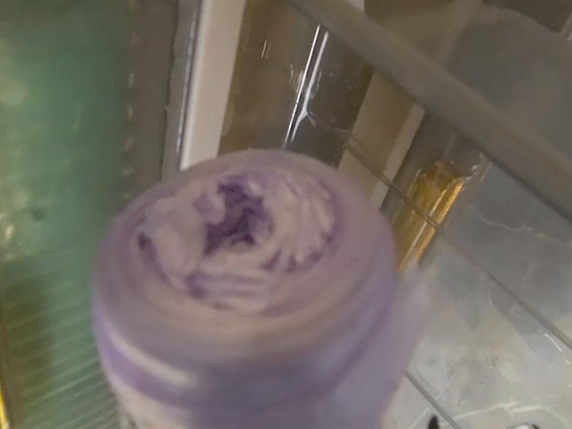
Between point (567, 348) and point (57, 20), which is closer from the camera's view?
point (57, 20)

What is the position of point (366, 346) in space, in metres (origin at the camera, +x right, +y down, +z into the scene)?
(0.011, 0.016, 0.069)

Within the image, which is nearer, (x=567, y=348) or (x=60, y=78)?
(x=60, y=78)

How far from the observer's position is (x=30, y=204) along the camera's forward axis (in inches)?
3.53

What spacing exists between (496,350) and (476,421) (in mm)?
46

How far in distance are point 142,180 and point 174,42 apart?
0.029 m

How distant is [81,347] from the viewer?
0.409 ft

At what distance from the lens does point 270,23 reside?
9.5cm

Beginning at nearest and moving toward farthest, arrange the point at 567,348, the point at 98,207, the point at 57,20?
the point at 57,20 < the point at 98,207 < the point at 567,348

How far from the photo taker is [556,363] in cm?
23.4

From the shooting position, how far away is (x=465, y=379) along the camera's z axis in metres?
0.278

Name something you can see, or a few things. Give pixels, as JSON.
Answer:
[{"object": "lilac roll", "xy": [246, 290]}]

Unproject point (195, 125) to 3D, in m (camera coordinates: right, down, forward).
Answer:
(-0.017, -0.016, 0.099)

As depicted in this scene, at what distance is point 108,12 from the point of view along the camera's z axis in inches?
2.95

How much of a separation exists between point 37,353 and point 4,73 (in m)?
0.066

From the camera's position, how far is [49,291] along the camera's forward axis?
4.19 inches

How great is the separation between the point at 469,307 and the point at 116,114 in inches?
8.70

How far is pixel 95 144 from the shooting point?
0.090 meters
